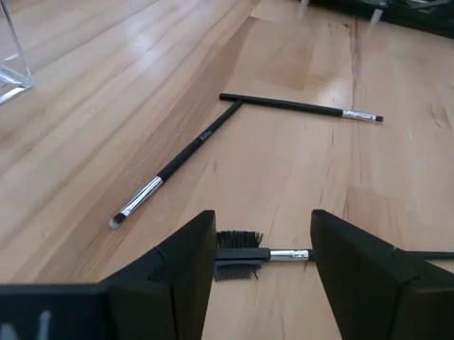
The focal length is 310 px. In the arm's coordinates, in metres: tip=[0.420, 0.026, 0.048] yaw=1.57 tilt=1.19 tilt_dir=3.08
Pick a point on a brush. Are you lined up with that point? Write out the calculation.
Brush: pixel (274, 254)
Going straight down, the gripper lands at: (241, 296)
Gap right in the picture ≈ 0.017 m
Gap up in the picture ≈ 0.022 m
Picture right, in the arm's axes = (cos(yaw), sin(yaw)) = (cos(1.57), sin(1.57)) = (0.001, 1.000)
Picture up, in the arm's axes = (-sin(yaw), cos(yaw)) = (-1.000, 0.001)
Move = gap right × picture right + gap up × picture up = 0.017 × (0.001, 1.000) + 0.022 × (-1.000, 0.001) = (-0.022, 0.017) m
Goal = tip + move = (0.420, 0.026) + (-0.022, 0.017) = (0.398, 0.043) m
Distance to move = √((-0.022)² + 0.017²) = 0.028 m
Lined up (within 0.02 m)? 0.028 ≥ 0.02, so no
